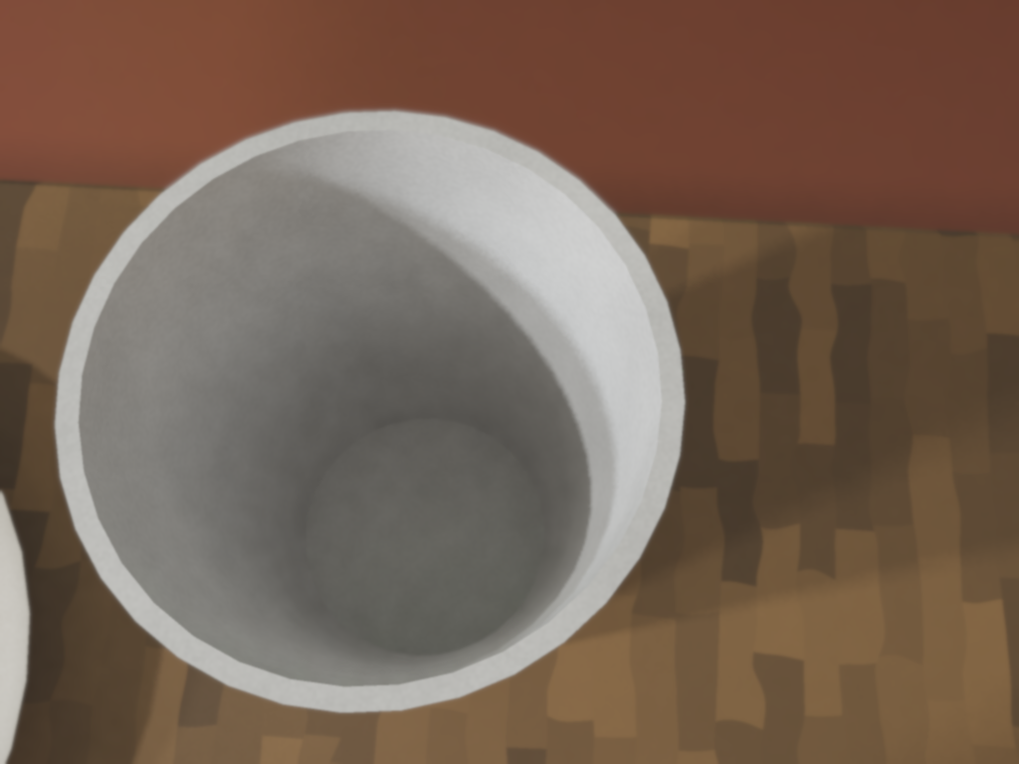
Input: How far back from the lens is the cup at (369, 411)?
[1] 0.074 m
[2] 0.253 m
[3] 0.137 m
[4] 0.040 m
Output: [2]
Input: Depth of the spot at pixel (543, 356) from the viewer?
[1] 0.209 m
[2] 0.114 m
Output: [1]
Input: The spot at pixel (244, 100) closer than the spot at pixel (457, 646)?
[1] No
[2] Yes
Output: [1]
Input: What's the range from the camera to the spot at pixel (440, 613)?
[1] 0.251 m
[2] 0.406 m
Output: [1]
Input: the depth at the spot at pixel (567, 651)?
[1] 0.544 m
[2] 0.117 m
[3] 0.252 m
[4] 0.054 m
Output: [3]
Input: How far would I have to move to get from the cup at (369, 411) to the spot at pixel (244, 100) in a straight line?
[1] 1.700 m
[2] 0.423 m
[3] 0.849 m
Output: [3]
Input: What's the distance from my viewpoint to the spot at pixel (685, 733)?
[1] 0.247 m
[2] 0.127 m
Output: [1]
Input: Determine whether the spot at pixel (398, 388) is positioned at a distance of less than 0.16 m from the camera.
[1] Yes
[2] No
Output: [2]
